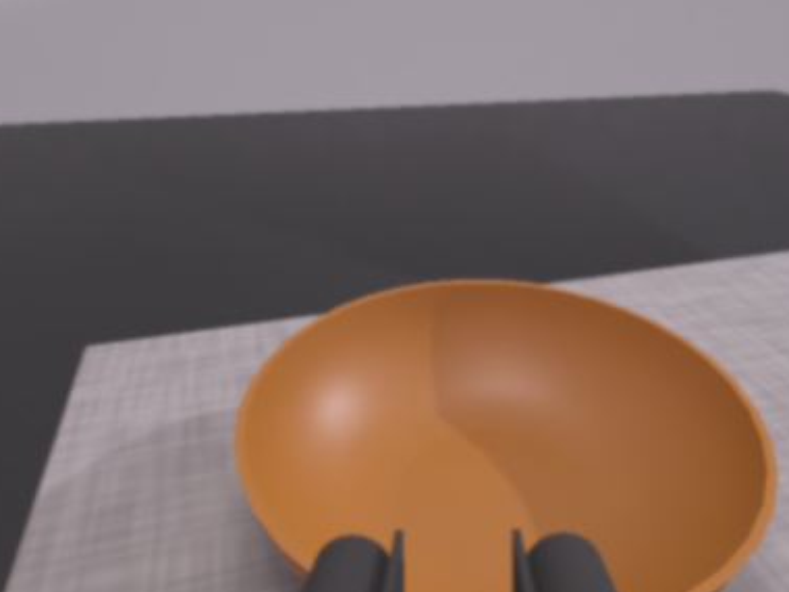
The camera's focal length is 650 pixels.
[request] Tell me the gap between the fingertips and the bowl seen at (505, 447). Give it in cm. Roughly is fine. Digits only.
[reply] 17
[request] In the direction the gripper is pointing, how far off is the point at (77, 561)? Give it in cm. Roughly is fine. Digits only.
[reply] 11
[request] Should you shift left or right to be lined up with the point at (77, 561)?
[reply] left
